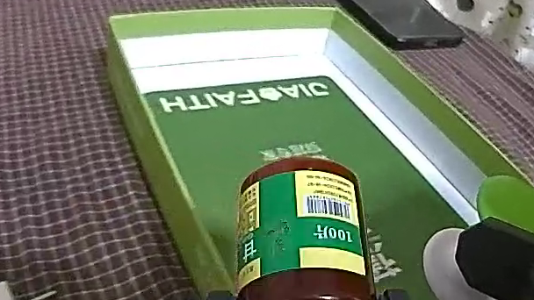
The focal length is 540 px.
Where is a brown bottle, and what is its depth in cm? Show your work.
Position in the image: (302, 253)
Edge pixels: (237, 289), (372, 285)
Apparent span = √((372 - 237)² + (289 - 285)²) = 135 px
Physical span ≈ 2.8 cm
Distance from the camera = focal length × physical span / apparent span = 540 × 2.8 / 135 = 11.2 cm
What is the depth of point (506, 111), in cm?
34.2
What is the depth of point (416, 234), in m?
0.24
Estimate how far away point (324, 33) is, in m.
0.34
